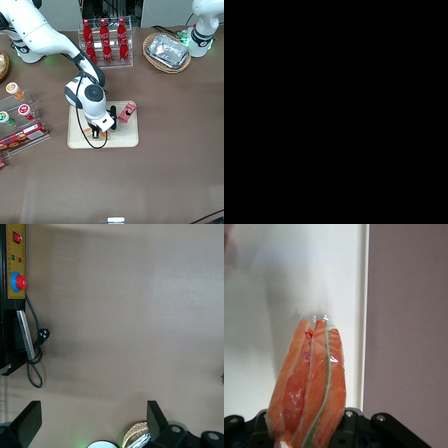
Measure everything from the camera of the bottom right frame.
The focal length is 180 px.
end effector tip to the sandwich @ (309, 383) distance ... 5.3 cm
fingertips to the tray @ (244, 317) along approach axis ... 5.1 cm
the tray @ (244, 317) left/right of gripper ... Left
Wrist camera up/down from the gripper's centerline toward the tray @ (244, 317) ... Up
